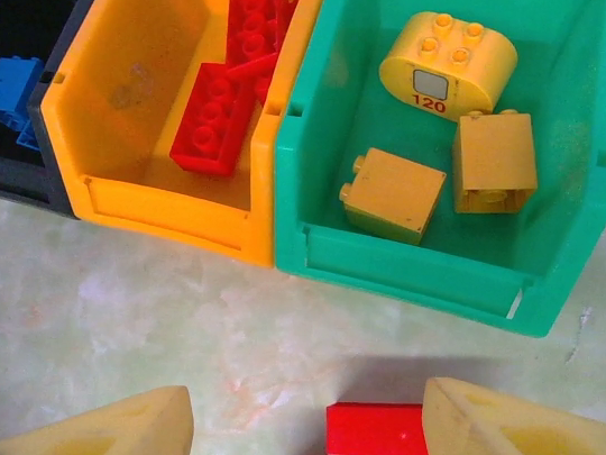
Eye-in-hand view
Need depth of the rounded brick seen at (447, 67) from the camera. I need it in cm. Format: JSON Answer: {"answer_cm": 21.2}
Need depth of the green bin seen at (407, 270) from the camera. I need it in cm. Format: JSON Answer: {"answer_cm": 18.7}
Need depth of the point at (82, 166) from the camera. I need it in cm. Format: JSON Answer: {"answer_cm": 22.6}
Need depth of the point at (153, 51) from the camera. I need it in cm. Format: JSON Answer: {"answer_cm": 25.8}
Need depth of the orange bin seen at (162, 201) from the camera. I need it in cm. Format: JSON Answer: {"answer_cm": 21.7}
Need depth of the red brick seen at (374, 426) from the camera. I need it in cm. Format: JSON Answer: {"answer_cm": 17.9}
